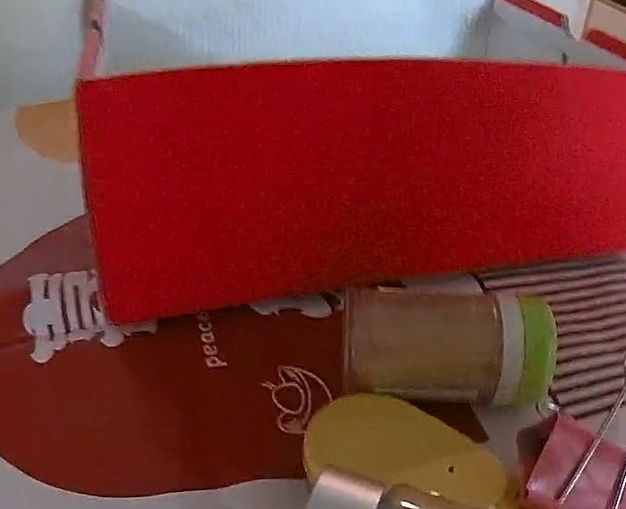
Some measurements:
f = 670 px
From the viewpoint of this photo, the point at 43,335 is 0.28 m away.
The distance from the point at 329,221 to the point at 383,343 is 0.06 m.
Given the point at 248,299 and the point at 383,343, the farther one from the lens is the point at 248,299.
